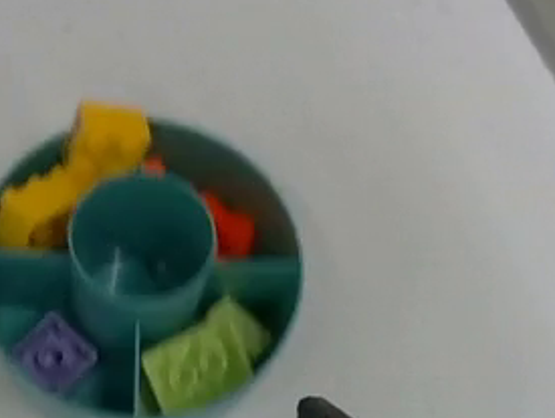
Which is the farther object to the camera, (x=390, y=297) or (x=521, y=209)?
(x=521, y=209)

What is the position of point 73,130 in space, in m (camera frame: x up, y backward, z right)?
(0.037, -0.368, -0.094)

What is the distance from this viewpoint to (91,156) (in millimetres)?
358

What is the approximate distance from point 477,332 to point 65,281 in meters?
0.24

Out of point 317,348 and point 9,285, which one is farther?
point 317,348

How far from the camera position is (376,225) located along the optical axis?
0.50 metres

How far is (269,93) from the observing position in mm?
522

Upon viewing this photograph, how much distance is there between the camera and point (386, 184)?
0.51m

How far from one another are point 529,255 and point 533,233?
1.6 centimetres

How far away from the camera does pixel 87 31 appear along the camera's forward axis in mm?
515

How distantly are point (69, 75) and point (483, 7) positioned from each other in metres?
0.29

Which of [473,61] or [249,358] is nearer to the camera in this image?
[249,358]

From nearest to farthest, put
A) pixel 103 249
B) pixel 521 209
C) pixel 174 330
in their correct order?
1. pixel 174 330
2. pixel 103 249
3. pixel 521 209

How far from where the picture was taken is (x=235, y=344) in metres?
0.36

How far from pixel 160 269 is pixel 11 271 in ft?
0.28

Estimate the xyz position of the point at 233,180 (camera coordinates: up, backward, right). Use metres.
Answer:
(0.013, -0.397, -0.022)

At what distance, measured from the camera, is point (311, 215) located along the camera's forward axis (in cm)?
48.9

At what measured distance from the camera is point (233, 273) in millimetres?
359

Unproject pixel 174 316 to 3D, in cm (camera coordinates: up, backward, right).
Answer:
(-4.6, -33.8, -4.4)

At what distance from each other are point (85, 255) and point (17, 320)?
0.05 metres

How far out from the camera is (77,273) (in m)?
0.32

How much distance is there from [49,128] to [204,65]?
109 millimetres

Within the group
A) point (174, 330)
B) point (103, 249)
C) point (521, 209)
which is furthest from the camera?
point (521, 209)
